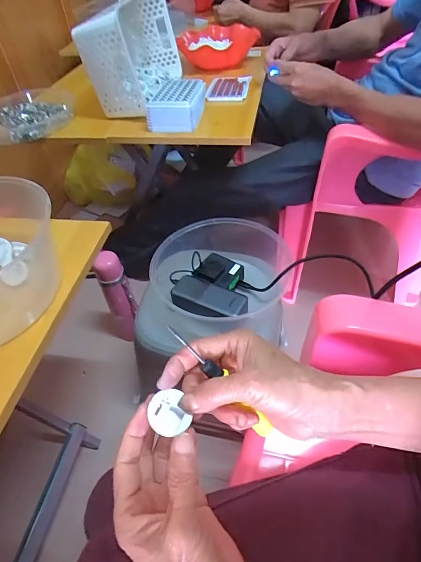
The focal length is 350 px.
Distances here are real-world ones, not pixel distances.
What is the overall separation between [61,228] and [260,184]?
1.461 feet

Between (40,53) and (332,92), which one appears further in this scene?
(40,53)

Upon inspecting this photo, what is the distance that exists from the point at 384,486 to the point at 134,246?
809 mm

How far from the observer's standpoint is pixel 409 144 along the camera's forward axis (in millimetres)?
606

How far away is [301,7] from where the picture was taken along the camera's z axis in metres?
1.046

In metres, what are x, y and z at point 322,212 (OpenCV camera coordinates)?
(0.265, -0.164, 0.840)

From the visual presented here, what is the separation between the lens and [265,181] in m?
0.778

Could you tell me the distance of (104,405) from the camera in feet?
2.923

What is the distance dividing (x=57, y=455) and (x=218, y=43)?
1.128m

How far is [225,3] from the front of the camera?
1.167m

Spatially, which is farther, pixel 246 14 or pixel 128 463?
pixel 246 14

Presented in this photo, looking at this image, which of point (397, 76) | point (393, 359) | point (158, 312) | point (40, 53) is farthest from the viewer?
point (40, 53)

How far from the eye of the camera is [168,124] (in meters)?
0.693

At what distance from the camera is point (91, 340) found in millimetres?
970

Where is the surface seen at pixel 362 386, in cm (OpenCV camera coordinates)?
(11.0, 7.6, 26.4)

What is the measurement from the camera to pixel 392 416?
267mm

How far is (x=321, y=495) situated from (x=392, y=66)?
77.1 cm

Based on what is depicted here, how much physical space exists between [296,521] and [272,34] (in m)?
1.345

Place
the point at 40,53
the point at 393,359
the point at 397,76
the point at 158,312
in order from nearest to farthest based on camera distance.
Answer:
the point at 393,359, the point at 158,312, the point at 397,76, the point at 40,53

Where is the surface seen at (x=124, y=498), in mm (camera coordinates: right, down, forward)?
(-59, 148, 248)

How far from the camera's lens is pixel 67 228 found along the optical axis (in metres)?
0.530

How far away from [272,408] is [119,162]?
48.71 inches

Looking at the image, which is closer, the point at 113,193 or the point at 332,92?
the point at 332,92
